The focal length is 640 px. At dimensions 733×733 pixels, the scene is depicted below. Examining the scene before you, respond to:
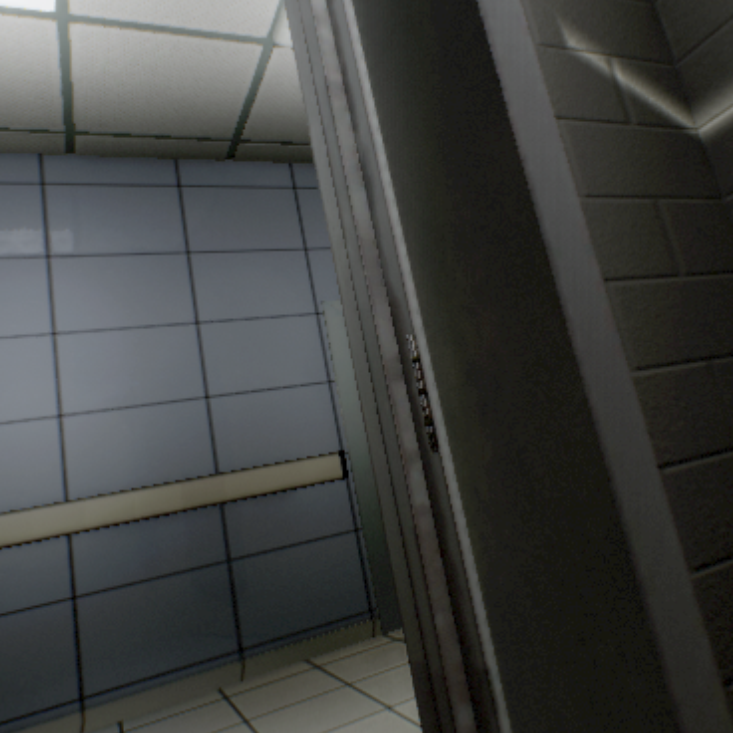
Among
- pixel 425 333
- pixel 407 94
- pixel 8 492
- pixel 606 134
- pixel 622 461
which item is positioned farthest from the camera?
pixel 8 492

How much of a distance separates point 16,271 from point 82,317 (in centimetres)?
45

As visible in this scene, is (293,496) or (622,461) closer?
(622,461)

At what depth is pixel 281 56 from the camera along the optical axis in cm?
349

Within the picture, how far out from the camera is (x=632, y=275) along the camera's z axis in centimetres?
115

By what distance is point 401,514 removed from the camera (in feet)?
3.15

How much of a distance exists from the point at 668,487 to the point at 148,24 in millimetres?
3223

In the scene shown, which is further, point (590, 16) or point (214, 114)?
point (214, 114)

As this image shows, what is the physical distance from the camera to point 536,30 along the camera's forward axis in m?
1.22

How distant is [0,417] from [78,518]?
707 mm

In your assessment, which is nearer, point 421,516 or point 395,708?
point 421,516

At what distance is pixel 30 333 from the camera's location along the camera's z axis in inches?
149

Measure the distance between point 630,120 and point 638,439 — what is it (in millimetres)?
962

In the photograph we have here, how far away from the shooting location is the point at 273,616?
393cm

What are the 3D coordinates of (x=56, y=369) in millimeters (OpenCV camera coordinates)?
(-1781, 1, 3790)

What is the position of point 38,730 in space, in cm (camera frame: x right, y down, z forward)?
(-161, 177, 339)

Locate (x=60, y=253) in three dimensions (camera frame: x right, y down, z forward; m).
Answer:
(-1.86, -0.70, 3.94)

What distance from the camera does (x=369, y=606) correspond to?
414cm

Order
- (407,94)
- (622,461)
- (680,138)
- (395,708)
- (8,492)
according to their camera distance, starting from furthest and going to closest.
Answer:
(8,492)
(395,708)
(680,138)
(407,94)
(622,461)

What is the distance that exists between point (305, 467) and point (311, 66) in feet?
10.7

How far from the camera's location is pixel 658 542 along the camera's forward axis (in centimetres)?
53

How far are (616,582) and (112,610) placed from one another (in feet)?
11.9

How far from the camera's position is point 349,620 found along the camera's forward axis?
4.08 m
